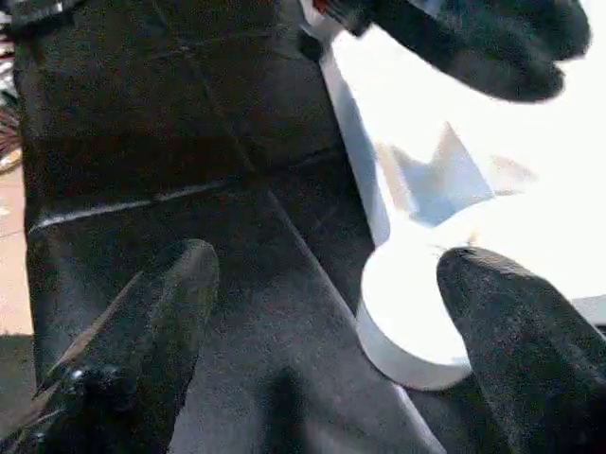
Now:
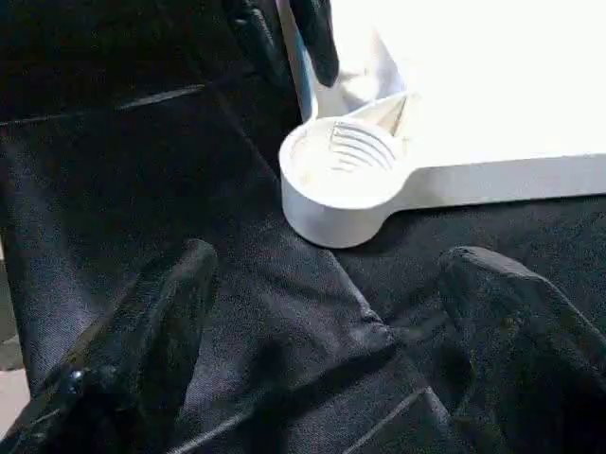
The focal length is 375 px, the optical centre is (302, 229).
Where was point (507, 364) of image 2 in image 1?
on the gripper
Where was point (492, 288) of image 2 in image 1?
on the gripper
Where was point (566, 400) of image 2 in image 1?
on the gripper
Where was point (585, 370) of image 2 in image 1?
on the gripper
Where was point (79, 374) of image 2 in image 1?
on the gripper
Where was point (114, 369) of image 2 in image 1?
on the gripper
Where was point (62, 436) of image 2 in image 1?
on the gripper
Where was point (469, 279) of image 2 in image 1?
on the gripper
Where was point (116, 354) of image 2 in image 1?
on the gripper
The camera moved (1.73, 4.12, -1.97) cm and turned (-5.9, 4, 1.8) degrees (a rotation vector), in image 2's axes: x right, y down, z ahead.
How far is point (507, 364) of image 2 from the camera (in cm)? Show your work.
Same point in image 1: it moves with the camera, so can't triangulate
Estimated depth ≈ 7.4 cm
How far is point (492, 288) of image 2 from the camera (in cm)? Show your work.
Same point in image 1: it moves with the camera, so can't triangulate
Estimated depth ≈ 7.8 cm
